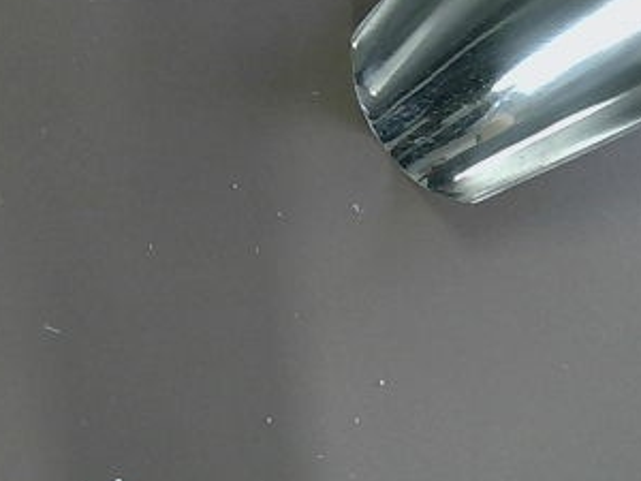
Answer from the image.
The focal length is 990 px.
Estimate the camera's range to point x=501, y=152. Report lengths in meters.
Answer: Around 0.324 m.
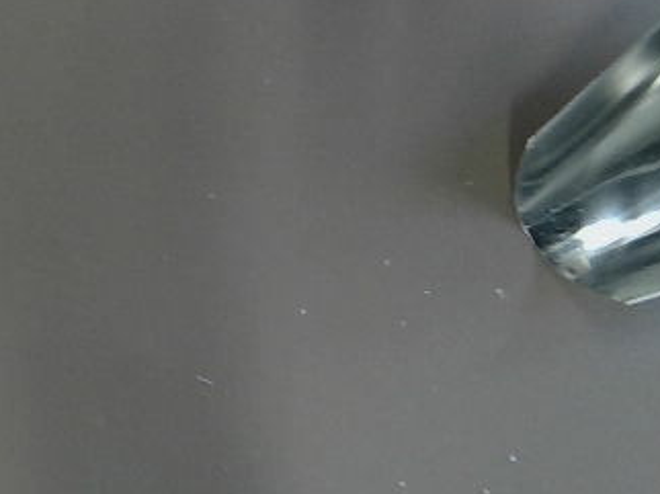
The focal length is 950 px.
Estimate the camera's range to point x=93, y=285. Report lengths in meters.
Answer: Around 0.366 m.
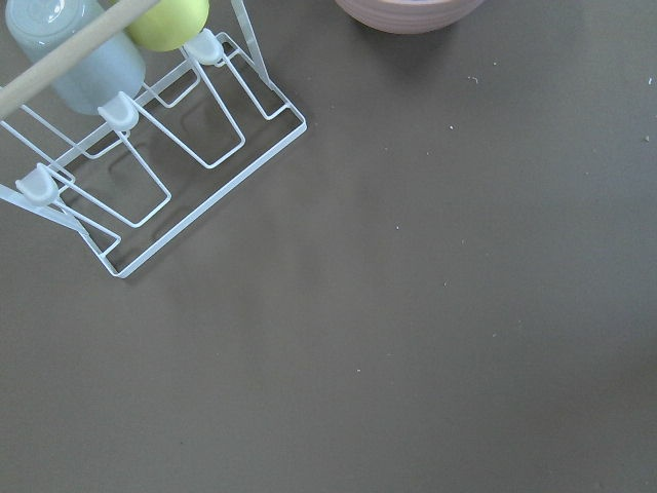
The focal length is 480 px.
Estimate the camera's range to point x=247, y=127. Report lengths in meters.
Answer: Around 0.463 m.
